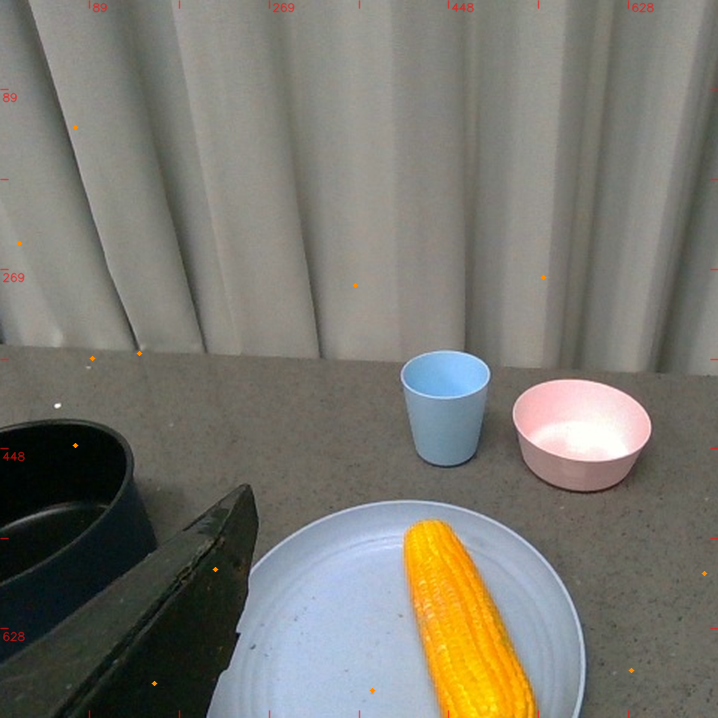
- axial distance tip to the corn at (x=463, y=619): 0.146 m
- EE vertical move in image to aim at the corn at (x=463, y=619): Down
